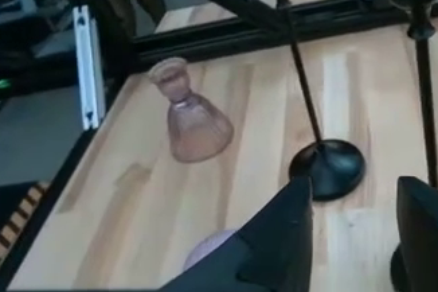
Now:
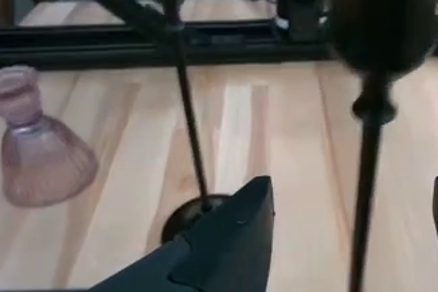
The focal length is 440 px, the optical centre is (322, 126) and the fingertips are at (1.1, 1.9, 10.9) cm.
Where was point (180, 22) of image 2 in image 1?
[289, 5]
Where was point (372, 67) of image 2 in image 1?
[413, 3]
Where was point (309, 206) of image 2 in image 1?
[403, 144]
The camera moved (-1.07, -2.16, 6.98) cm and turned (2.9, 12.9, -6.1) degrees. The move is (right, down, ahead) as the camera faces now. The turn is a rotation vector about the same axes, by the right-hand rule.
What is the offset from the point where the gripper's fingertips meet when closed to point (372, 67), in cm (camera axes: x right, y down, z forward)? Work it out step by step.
In image 1: (413, 3)
Lens distortion: small
Corrected for the turn = (413, 3) rotated by (-2.9, -12.9, 6.1) degrees = (323, 34)
Parallax in x = 323 - 372 = -49 px
Pixels from centre = 323 - 322 = 1 px
Depth = (focal length × move right - pixels from centre × move ahead) / parallax = (440 × (-1.07) - 1 × 6.98) / (-49) = (-470.8 - 6.98) / (-49) = -477.78 / (-49) = 9.8 cm
Right of the camera = (x - centre x) × depth / focal length = (372 - 322) × 9.8 / 440 = 1.1 cm
Down from the camera = (y - centre y) × depth / focal length = (67 - 126) × 9.8 / 440 = -1.3 cm
From the fingertips = (right, down, depth) - fingertips = (1.1, -1.3, 9.8) - (1.1, 1.9, 10.9) = (0.0, -3.2, -1.1) cm
Between the fingers? no
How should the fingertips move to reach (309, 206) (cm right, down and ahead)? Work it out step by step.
In image 1: (403, 144)
Lens distortion: small
Corrected for the turn = (403, 144) rotated by (-2.9, -12.9, 6.1) degrees = (300, 169)
Parallax in y = 169 - 206 = -37 px
Pixels from centre = 169 - 126 = 43 px
Depth = (focal length × move down - pixels from centre × move ahead) / parallax = (440 × (-2.16) - 43 × 6.98) / (-37) = (-950.4 - 300.14) / (-37) = -1250.54 / (-37) = 33.8 cm
Right of the camera = (x - centre x) × depth / focal length = (309 - 322) × 33.8 / 440 = -1.0 cm
Down from the camera = (y - centre y) × depth / focal length = (206 - 126) × 33.8 / 440 = 6.1 cm
From the fingertips = (right, down, depth) - fingertips = (-1.0, 6.1, 33.8) - (1.1, 1.9, 10.9) = (-2.1, 4.2, 22.9) cm
Between the fingers? no
